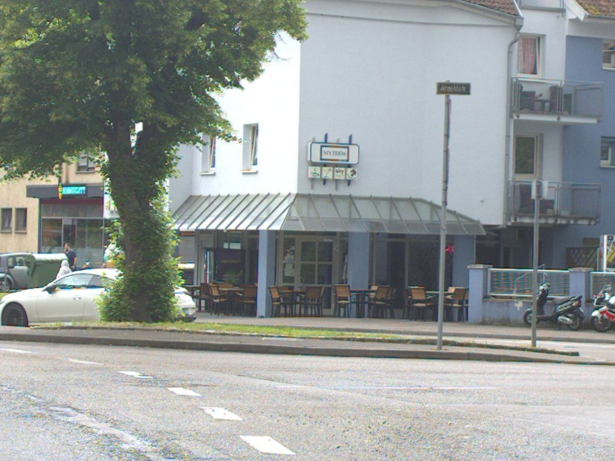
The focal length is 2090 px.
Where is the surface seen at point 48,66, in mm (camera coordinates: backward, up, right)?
(-37201, 2906, -4607)

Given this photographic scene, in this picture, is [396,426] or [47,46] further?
[47,46]

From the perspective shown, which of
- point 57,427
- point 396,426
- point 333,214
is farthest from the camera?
point 333,214

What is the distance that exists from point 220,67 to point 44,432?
2306cm

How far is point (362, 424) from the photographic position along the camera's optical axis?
18586 millimetres

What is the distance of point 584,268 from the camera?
60734 millimetres

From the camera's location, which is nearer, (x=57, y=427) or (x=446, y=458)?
(x=446, y=458)

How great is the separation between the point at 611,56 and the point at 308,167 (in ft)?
33.8

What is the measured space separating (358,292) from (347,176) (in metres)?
3.45

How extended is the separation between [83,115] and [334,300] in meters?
21.4

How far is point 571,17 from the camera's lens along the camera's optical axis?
60.6 metres

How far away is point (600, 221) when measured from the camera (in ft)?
195

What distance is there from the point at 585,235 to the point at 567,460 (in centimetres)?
4531

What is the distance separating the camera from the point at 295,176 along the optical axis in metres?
57.6

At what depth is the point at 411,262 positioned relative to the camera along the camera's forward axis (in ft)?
216

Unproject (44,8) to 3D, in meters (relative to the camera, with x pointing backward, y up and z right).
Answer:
(-36.03, 3.80, -4.53)

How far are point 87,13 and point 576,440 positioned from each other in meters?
21.9

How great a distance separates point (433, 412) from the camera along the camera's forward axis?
67.0ft

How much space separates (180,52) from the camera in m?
37.6

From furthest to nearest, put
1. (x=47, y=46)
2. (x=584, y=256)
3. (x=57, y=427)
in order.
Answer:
(x=584, y=256) > (x=47, y=46) > (x=57, y=427)

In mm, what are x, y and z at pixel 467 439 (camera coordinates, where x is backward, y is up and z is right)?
(-17357, -1723, 1329)

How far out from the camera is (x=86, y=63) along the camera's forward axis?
39.2 metres

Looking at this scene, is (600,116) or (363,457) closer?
(363,457)
